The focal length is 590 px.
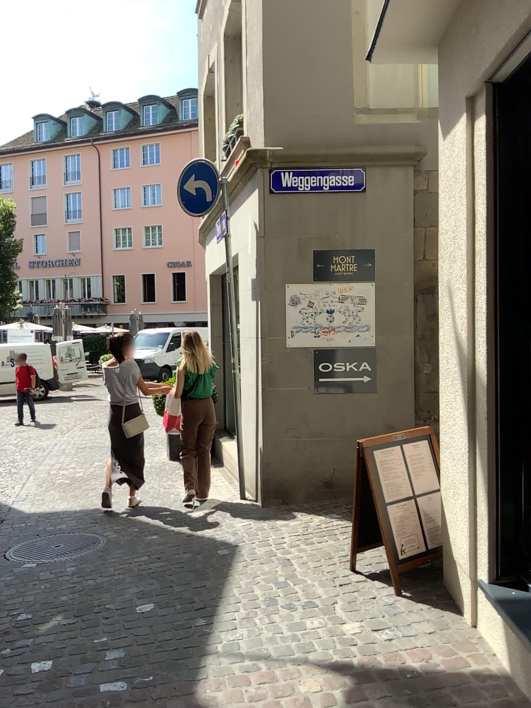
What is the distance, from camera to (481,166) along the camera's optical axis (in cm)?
266

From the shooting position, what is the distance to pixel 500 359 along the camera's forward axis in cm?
255

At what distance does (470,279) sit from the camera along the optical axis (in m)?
2.79

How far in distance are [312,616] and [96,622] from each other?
3.71ft

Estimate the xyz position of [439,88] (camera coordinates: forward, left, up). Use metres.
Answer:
(3.09, -0.91, 1.38)

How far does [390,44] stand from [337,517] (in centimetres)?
344

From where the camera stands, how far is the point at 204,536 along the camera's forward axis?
14.4 feet

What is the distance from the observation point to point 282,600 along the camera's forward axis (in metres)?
3.18

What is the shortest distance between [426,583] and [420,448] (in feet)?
2.47

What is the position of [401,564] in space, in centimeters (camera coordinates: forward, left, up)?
(336, -77, -121)

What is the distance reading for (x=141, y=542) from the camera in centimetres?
432

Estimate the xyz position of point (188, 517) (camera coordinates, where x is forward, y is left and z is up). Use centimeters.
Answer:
(492, 66, -138)

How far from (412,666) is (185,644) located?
3.44ft

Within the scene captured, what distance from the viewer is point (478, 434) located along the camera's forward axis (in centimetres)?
270

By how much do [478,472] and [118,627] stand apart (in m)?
1.95

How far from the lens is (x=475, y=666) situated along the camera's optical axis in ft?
8.15

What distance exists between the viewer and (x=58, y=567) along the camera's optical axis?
3.91 metres
